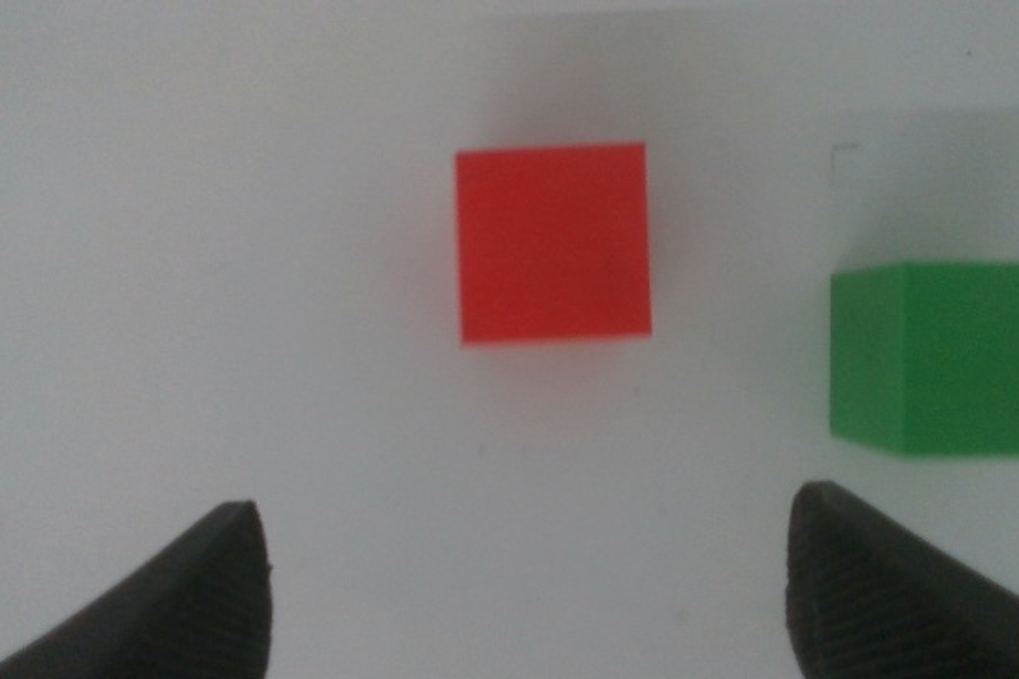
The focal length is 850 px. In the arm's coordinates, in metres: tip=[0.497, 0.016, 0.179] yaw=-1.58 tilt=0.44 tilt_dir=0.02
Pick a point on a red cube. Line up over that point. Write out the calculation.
Red cube: pixel (555, 242)
Spot straight below the gripper: (536, 456)
Offset right in the image ≈ 0.007 m
Offset up in the image ≈ 0.060 m
Image right, in the arm's axes = (cos(yaw), sin(yaw)) = (cos(-1.58), sin(-1.58)) = (-0.009, -1.000)
Image up, in the arm's axes = (-sin(yaw), cos(yaw)) = (1.000, -0.009)
Move = offset right · image right + offset up · image up = 0.007 · (-0.009, -1.000) + 0.060 · (1.000, -0.009) = (0.060, -0.008) m
New position = tip + move = (0.497, 0.016) + (0.060, -0.008) = (0.557, 0.008) m
Length of the move = √(0.060² + (-0.008)²) = 0.061 m
Already lined up (within 0.02 m)? 0.061 ≥ 0.02, so no
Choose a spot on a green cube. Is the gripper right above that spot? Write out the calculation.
Green cube: pixel (961, 355)
Spot straight below the gripper: (536, 456)
Offset right in the image ≈ 0.110 m
Offset up in the image ≈ 0.026 m
Image right, in the arm's axes = (cos(yaw), sin(yaw)) = (cos(-1.58), sin(-1.58)) = (-0.009, -1.000)
Image up, in the arm's axes = (-sin(yaw), cos(yaw)) = (1.000, -0.009)
Move = offset right · image right + offset up · image up = 0.110 · (-0.009, -1.000) + 0.026 · (1.000, -0.009) = (0.025, -0.110) m
New position = tip + move = (0.497, 0.016) + (0.025, -0.110) = (0.522, -0.094) m
Length of the move = √(0.025² + (-0.110)²) = 0.113 m
Lined up (within 0.02 m)? 0.113 ≥ 0.02, so no
